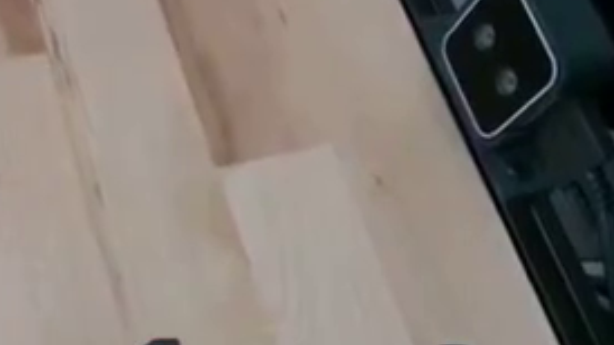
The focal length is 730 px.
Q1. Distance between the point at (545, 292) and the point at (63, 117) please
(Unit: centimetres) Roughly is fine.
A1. 18 cm

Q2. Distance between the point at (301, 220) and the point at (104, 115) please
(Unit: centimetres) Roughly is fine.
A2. 8 cm

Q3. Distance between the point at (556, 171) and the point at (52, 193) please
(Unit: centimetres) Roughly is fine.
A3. 17 cm

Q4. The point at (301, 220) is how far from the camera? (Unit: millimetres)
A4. 247 mm

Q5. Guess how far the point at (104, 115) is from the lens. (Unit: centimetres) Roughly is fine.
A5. 25 cm

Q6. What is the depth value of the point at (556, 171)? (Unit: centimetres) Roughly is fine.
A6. 25 cm

